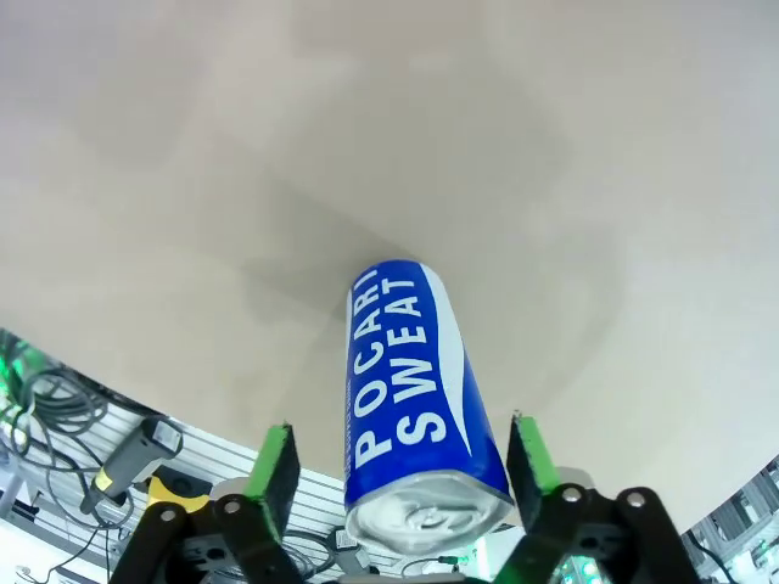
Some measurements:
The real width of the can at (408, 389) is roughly 4.2 centimeters.
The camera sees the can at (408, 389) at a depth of 12.5 centimeters.
